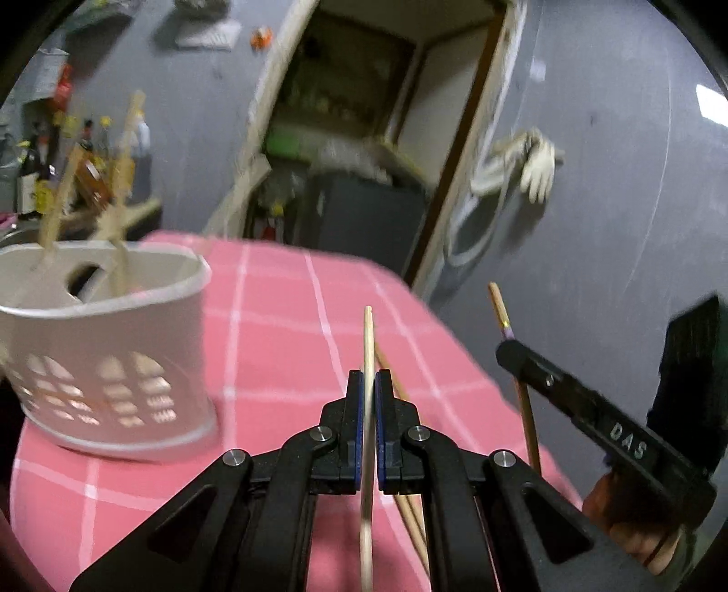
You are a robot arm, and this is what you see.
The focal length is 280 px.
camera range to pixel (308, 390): 9.5 inches
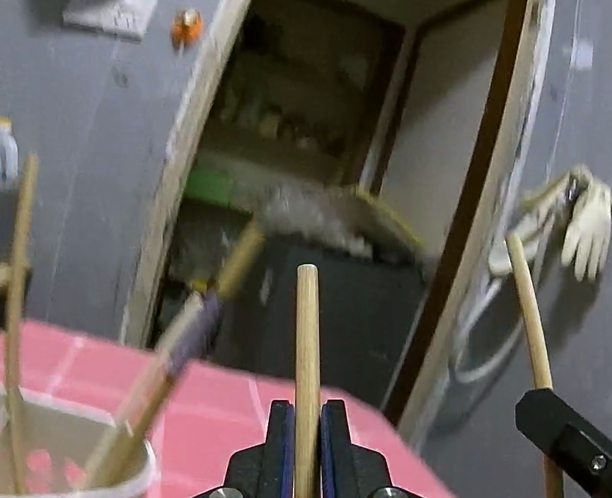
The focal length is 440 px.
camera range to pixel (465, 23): 62.9 inches
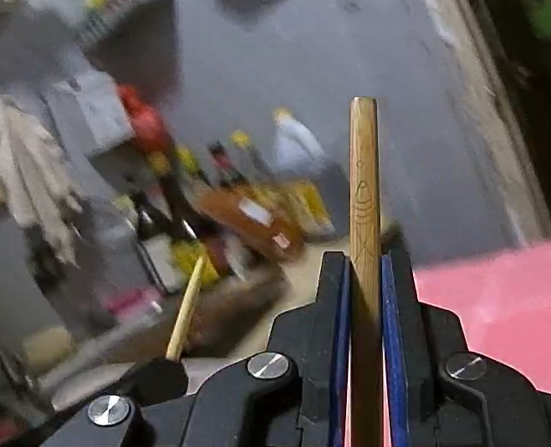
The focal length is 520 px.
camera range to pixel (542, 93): 54.2 inches
